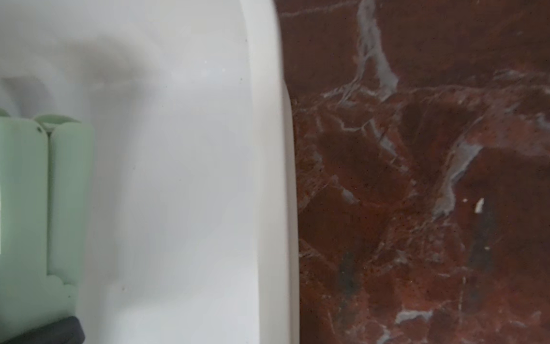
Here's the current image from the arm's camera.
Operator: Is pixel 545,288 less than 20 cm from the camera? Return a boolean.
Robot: true
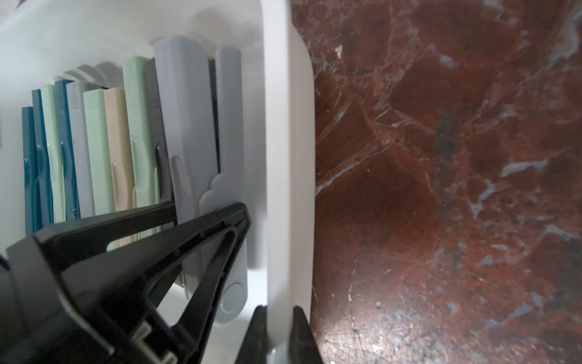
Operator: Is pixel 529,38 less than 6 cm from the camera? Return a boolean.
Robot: false
